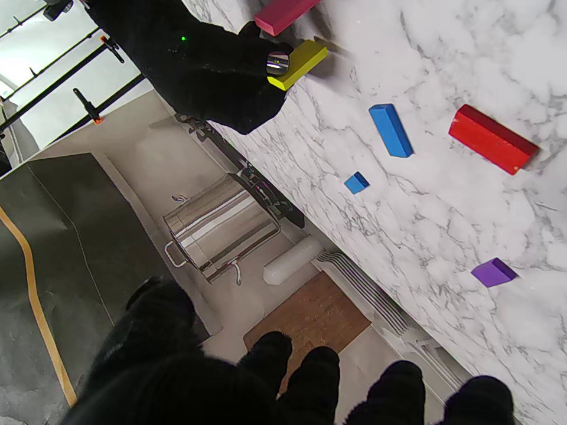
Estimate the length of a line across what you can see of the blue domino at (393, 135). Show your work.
Real span ~ 4.5 cm
Endpoints: (379, 104), (404, 157)
Span in the image = sqrt((404 - 379)**2 + (157 - 104)**2) = 59 px
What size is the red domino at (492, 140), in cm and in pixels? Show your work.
Real span ~ 4.3 cm
Endpoints: (454, 117), (527, 162)
Span in the image = sqrt((527 - 454)**2 + (162 - 117)**2) = 86 px
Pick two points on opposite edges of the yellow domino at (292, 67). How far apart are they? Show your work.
Real span ~ 4.4 cm
Endpoints: (273, 84), (320, 44)
Span in the image = sqrt((320 - 273)**2 + (84 - 44)**2) = 62 px
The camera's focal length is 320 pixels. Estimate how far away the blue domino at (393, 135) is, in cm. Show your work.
Distance = focal length * real span / span in the image = 320 * 4.5 / 59 = 24.4 cm
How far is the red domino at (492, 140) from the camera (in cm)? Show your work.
Distance = focal length * real span / span in the image = 320 * 4.3 / 86 = 16.0 cm
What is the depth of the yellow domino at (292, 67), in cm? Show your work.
Distance = focal length * real span / span in the image = 320 * 4.4 / 62 = 22.7 cm
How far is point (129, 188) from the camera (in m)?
1.00
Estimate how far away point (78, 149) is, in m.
1.03
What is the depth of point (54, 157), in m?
1.02
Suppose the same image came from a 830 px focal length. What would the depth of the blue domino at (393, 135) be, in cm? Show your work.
Distance = focal length * real span / span in the image = 830 * 4.5 / 59 = 63.3 cm
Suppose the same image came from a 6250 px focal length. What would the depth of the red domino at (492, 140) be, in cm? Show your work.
Distance = focal length * real span / span in the image = 6250 * 4.3 / 86 = 312.5 cm
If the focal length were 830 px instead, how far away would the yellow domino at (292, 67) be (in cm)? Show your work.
Distance = focal length * real span / span in the image = 830 * 4.4 / 62 = 58.9 cm
